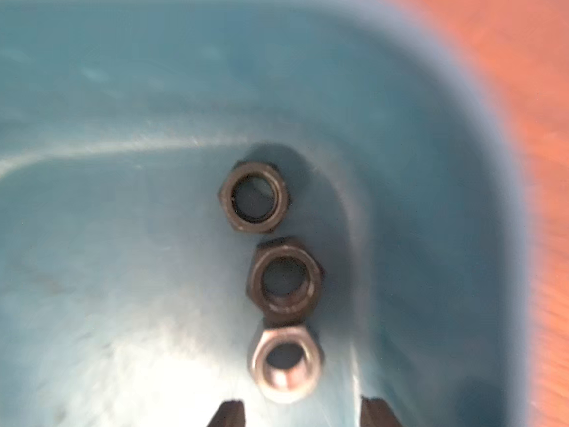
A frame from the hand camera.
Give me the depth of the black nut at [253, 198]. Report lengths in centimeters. about 11.8 centimeters
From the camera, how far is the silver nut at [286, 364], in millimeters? about 121 millimeters
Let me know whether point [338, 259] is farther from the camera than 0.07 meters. yes
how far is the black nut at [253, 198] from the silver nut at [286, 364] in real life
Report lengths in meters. about 0.059 meters
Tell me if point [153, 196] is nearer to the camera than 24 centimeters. yes
